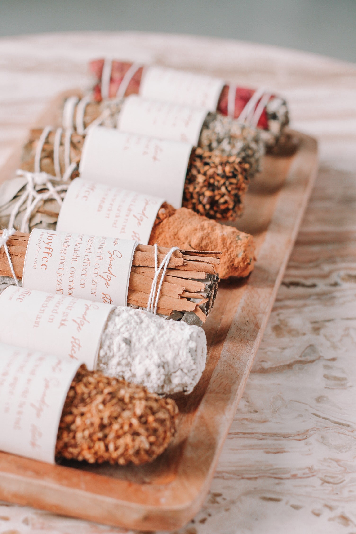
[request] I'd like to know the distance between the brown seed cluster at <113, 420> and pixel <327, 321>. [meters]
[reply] 0.148 m
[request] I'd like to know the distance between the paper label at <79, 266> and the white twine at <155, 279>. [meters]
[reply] 0.033 m
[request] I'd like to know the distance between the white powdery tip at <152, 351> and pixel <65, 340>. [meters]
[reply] 0.035 m
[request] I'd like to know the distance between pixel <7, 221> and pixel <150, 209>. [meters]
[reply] 0.071 m
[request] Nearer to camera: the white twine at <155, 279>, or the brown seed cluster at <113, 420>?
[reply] the brown seed cluster
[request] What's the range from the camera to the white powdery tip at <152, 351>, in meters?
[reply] About 0.306 m.
